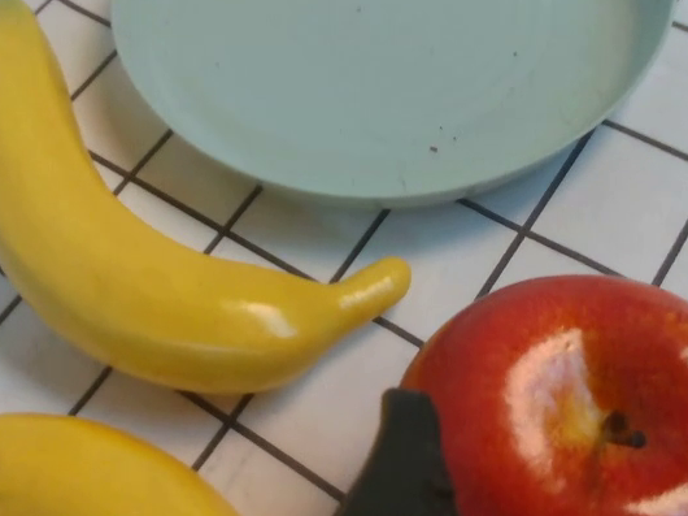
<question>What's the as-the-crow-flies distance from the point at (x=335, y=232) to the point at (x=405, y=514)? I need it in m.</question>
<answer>Approximately 0.165 meters.</answer>
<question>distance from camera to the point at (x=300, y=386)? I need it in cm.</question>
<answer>It's 21.4 centimeters away.</answer>
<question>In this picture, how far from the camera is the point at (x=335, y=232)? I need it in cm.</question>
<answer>Looks like 23.7 centimeters.</answer>
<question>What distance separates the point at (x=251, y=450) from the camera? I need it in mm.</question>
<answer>Its depth is about 207 millimeters.</answer>
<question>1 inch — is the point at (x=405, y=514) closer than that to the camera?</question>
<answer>no</answer>
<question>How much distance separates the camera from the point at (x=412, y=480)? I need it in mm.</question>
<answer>83 millimeters.</answer>
